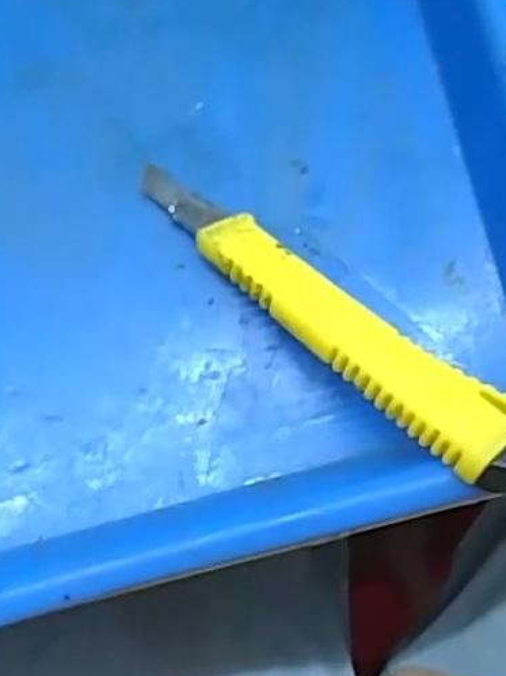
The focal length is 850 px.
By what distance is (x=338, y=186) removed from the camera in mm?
267

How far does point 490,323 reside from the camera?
0.834ft

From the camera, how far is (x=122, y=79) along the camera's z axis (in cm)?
27.5

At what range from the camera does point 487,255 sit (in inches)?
10.16

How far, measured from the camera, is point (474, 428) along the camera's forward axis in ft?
0.693

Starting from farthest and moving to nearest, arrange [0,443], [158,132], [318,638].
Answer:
1. [318,638]
2. [158,132]
3. [0,443]

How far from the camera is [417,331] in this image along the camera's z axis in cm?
25.6

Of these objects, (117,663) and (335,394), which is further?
(117,663)

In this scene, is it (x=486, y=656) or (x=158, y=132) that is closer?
(x=158, y=132)

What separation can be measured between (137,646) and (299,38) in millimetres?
238

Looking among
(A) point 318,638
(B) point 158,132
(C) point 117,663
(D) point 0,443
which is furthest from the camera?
(A) point 318,638

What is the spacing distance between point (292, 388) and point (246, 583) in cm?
14.7

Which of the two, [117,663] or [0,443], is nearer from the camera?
[0,443]

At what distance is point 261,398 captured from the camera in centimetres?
24.8

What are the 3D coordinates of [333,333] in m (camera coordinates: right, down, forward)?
(0.021, -0.001, 0.229)

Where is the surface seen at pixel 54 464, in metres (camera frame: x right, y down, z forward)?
(-0.056, 0.036, 0.242)

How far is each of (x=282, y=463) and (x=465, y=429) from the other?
57 mm

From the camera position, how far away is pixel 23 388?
0.817ft

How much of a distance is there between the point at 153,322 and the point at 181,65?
0.079m

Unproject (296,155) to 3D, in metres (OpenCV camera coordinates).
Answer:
(0.014, -0.053, 0.269)

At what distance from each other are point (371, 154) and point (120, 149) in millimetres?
75

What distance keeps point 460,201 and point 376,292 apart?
0.037 m

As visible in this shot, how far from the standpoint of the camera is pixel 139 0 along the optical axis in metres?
0.282
